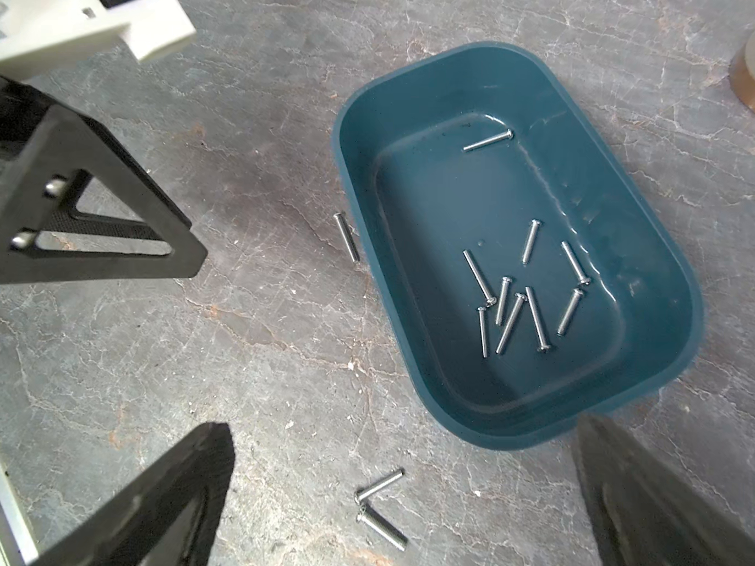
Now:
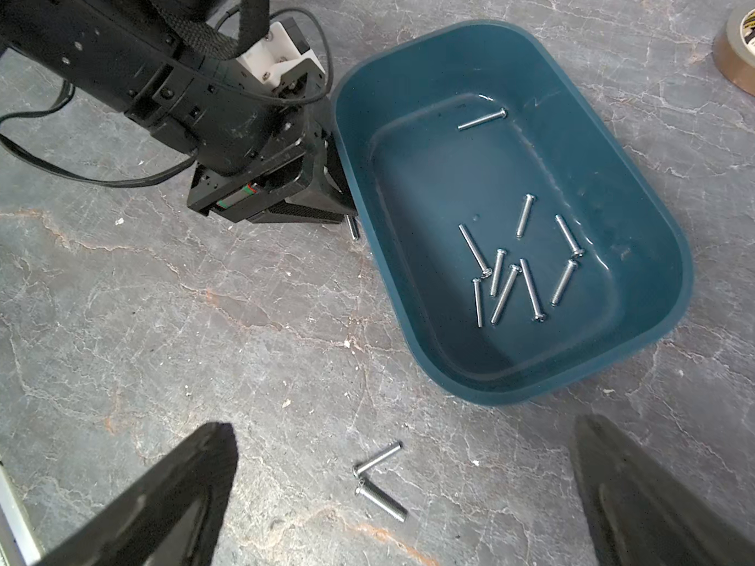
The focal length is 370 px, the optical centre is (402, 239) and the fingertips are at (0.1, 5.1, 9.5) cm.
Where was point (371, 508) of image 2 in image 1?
[372, 535]
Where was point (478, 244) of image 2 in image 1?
[482, 270]
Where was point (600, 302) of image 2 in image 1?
[607, 334]
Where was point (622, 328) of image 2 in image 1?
[629, 363]
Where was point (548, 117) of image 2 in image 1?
[554, 141]
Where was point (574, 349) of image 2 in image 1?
[580, 383]
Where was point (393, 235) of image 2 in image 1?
[395, 257]
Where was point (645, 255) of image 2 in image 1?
[653, 287]
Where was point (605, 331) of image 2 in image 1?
[611, 366]
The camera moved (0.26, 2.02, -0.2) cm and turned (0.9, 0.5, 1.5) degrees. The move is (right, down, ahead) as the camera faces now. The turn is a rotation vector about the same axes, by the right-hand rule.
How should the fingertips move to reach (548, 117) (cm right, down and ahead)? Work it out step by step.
Same point in image 1: (554, 141)
Lens distortion: small, but non-square pixels can throw off triangulation
Estimated depth ~ 28.3 cm
Right of the camera ~ 11.1 cm
Down from the camera ~ -8.7 cm
From the fingertips = (right, down, depth) - fingertips = (11.1, -8.7, 28.3) - (0.1, 5.1, 9.5) = (11.0, -13.8, 18.8) cm
Between the fingers? no
